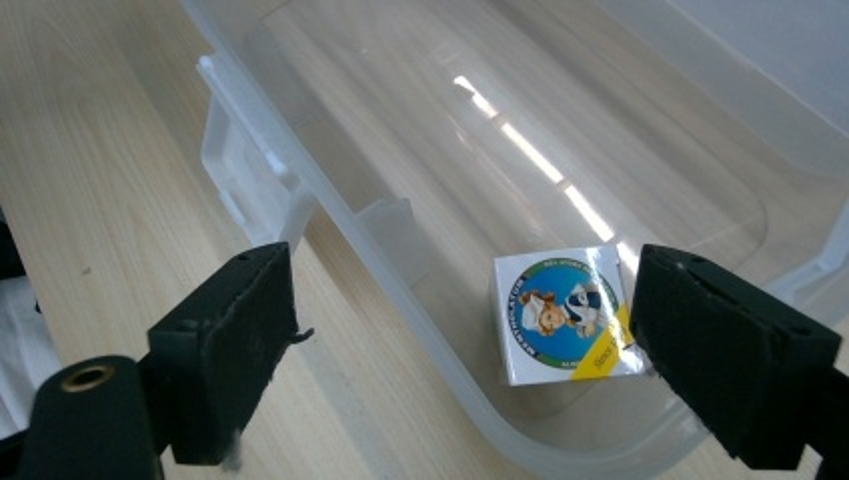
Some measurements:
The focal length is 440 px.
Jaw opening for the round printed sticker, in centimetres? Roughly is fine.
Approx. 3 centimetres.
